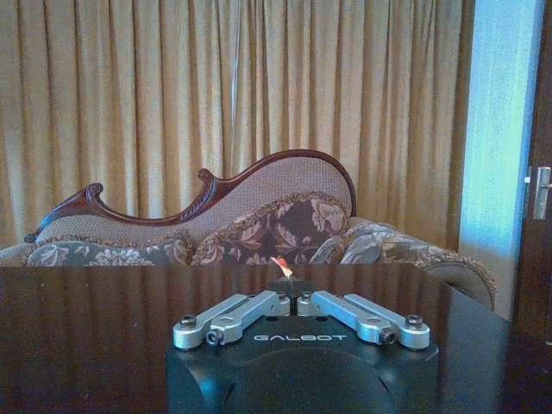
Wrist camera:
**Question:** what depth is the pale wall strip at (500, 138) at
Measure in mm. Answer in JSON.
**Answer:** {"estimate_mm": 1700}

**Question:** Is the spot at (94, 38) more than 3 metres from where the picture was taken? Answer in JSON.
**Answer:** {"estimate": false}

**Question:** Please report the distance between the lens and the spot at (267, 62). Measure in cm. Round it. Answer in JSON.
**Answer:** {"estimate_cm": 222}

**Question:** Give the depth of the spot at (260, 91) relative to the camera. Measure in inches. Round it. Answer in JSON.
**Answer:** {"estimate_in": 88}

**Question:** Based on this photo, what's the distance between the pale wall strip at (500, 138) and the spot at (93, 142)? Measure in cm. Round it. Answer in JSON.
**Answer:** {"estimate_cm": 236}

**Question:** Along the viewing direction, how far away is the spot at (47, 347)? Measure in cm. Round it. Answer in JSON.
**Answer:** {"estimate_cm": 35}

